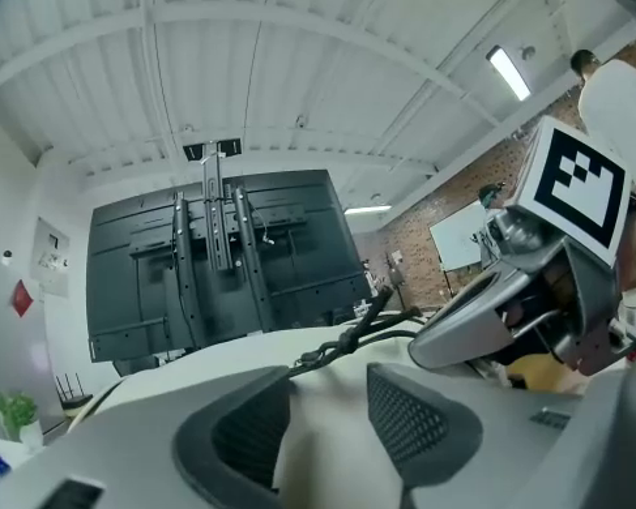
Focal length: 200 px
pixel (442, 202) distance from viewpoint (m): 3.64
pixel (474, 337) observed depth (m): 0.10
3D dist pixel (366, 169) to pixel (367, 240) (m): 2.08
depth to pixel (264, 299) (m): 0.59
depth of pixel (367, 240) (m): 4.97
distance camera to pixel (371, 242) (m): 4.99
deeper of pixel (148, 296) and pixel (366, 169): pixel (366, 169)
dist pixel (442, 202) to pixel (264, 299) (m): 4.28
